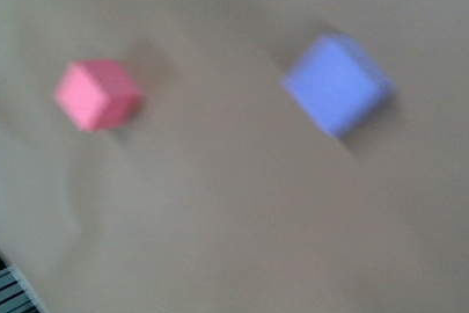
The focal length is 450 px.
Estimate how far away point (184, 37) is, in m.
0.502
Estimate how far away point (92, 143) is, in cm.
61.6
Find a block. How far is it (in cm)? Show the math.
Pixel: (97, 94)
Opposite edges: (72, 62), (120, 123)
Size in the image = √((120 − 72)² + (123 − 62)²) = 78 px
Physical size ≈ 9.0 cm
Depth = focal length × physical size ÷ size in the image = 450 × 9.0 ÷ 78 = 51.9 cm
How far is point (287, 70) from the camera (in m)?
0.459
